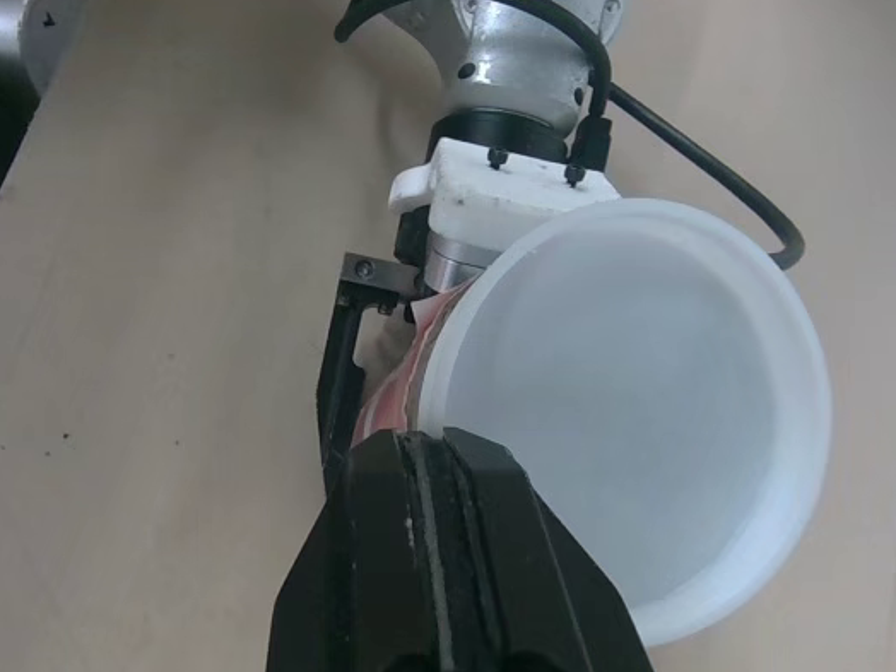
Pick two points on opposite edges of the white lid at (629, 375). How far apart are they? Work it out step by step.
Real span: about 6.8 cm
Edge pixels: (503, 253), (797, 539)
Span in the image = sqrt((797 - 503)^2 + (539 - 253)^2) = 410 px
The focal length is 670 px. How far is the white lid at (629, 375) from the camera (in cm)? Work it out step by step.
Depth = focal length * real span / span in the image = 670 * 6.8 / 410 = 11.1 cm
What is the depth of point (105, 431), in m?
0.245
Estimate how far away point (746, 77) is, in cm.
30.6
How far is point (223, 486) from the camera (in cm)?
24.6
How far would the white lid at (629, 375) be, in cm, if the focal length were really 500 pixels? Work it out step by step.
Depth = focal length * real span / span in the image = 500 * 6.8 / 410 = 8.3 cm
